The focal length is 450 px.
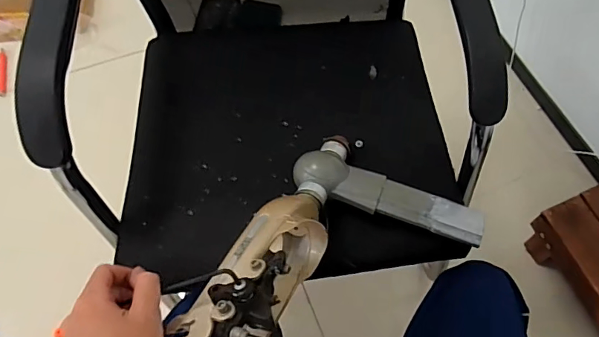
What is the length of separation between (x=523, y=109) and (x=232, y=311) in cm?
104.1

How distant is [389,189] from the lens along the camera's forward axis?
0.600m

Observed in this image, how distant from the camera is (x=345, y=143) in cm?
66.1

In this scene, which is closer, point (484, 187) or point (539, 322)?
point (539, 322)

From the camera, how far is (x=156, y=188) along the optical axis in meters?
0.684

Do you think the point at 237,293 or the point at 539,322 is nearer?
the point at 237,293

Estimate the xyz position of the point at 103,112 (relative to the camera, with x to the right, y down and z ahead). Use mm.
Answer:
(-440, -128, 1104)

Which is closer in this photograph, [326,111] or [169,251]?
[169,251]

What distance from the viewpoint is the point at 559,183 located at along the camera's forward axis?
1071mm

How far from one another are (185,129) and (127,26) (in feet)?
2.945

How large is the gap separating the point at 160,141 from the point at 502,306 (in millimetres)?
541

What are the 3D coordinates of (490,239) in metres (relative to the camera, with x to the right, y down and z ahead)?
(0.475, 0.176, 1.080)

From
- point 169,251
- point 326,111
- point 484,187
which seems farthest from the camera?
point 484,187

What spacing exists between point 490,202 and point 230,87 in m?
0.708

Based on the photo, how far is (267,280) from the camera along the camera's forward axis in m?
0.449

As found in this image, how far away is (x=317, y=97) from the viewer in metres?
0.733

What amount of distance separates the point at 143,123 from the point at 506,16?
3.054ft

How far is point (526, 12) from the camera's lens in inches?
44.51

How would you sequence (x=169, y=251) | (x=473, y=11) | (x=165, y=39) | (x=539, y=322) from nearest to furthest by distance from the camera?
(x=473, y=11), (x=169, y=251), (x=165, y=39), (x=539, y=322)

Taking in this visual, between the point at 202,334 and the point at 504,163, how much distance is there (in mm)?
944

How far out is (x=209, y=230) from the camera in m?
0.643

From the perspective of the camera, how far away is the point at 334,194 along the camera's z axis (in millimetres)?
598

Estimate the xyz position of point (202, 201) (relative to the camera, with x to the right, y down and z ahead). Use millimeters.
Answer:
(-133, 46, 661)
